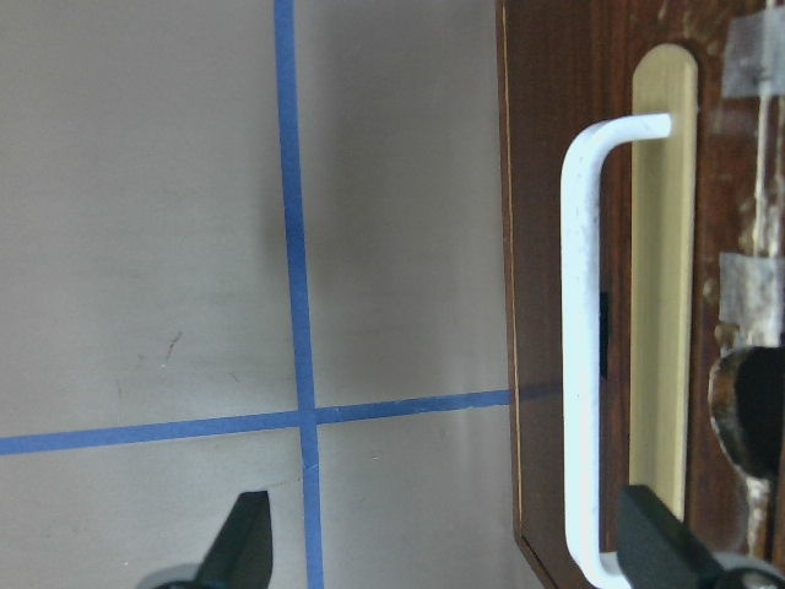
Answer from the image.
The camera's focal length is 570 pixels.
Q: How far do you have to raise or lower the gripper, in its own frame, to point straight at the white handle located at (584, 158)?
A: up 9.8 centimeters
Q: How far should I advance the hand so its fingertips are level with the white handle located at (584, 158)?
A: 2.8 centimeters
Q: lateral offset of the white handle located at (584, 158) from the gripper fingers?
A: right 4.6 centimeters
